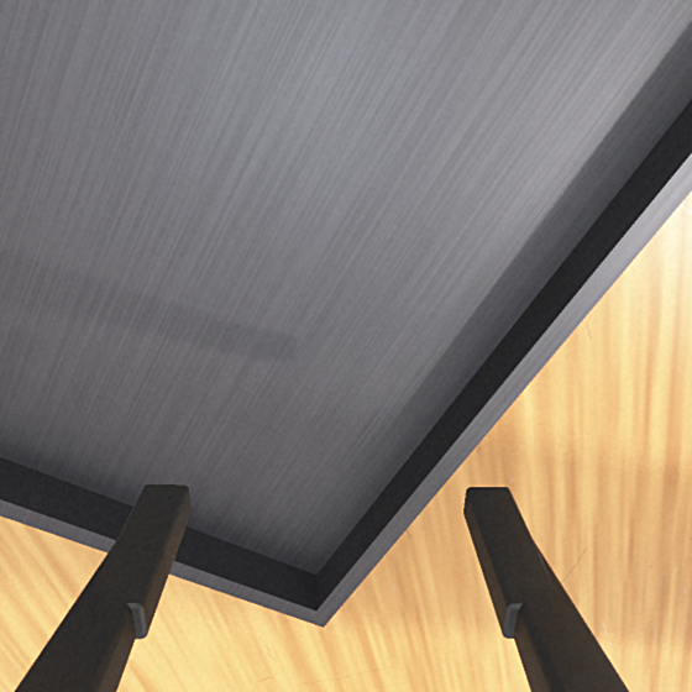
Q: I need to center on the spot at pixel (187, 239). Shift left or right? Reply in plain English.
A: From what I can see, left.
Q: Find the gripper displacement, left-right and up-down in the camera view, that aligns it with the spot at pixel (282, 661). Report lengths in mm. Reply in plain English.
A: Correction is 21 mm left and 133 mm down.
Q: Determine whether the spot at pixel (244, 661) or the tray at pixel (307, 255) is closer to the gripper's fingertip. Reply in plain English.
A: Go with the tray.
